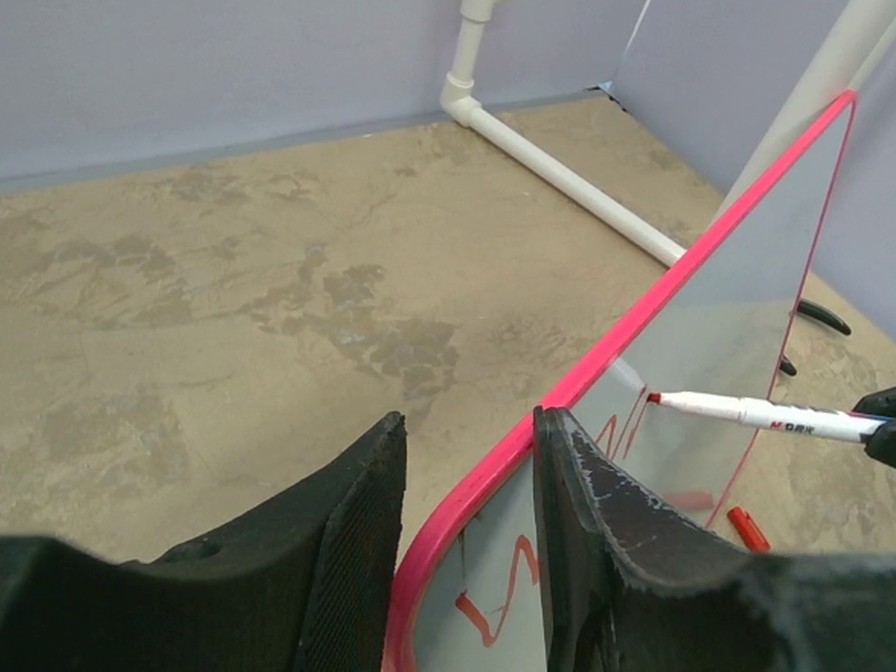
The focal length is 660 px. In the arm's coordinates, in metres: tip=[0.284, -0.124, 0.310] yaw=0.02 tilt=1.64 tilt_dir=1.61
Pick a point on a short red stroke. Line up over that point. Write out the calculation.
Short red stroke: pixel (479, 619)
Spot straight below the gripper: below the image
Offset right in the image ~ 0.012 m
Offset up in the image ~ -0.026 m, after correcting for the viewing angle (in raw pixels, the point is above the landing spot)
Image right, in the arm's axes = (cos(yaw), sin(yaw)) = (cos(0.02), sin(0.02)) = (1.000, 0.020)
Image up, in the arm's axes = (-sin(yaw), cos(yaw)) = (-0.020, 1.000)
Move = offset right * image right + offset up * image up = 0.012 * (1.000, 0.020) + (-0.026) * (-0.020, 1.000) = (0.013, -0.026) m
Target = tip + move = (0.284, -0.124) + (0.013, -0.026) = (0.297, -0.150) m
Length of the move = sqrt(0.013**2 + (-0.026)**2) = 0.029 m
Lined up already (within 0.02 m)? 0.029 >= 0.02, so no
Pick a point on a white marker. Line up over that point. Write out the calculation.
White marker: pixel (829, 424)
Spot straight below the gripper: below the image
Offset right in the image ~ 0.130 m
Offset up in the image ~ 0.043 m
Image right, in the arm's axes = (cos(yaw), sin(yaw)) = (cos(0.02), sin(0.02)) = (1.000, 0.020)
Image up, in the arm's axes = (-sin(yaw), cos(yaw)) = (-0.020, 1.000)
Move = offset right * image right + offset up * image up = 0.130 * (1.000, 0.020) + 0.043 * (-0.020, 1.000) = (0.129, 0.046) m
Target = tip + move = (0.284, -0.124) + (0.129, 0.046) = (0.413, -0.078) m
Length of the move = sqrt(0.129**2 + 0.046**2) = 0.137 m
Lined up already (within 0.02 m)? 0.137 >= 0.02, so no
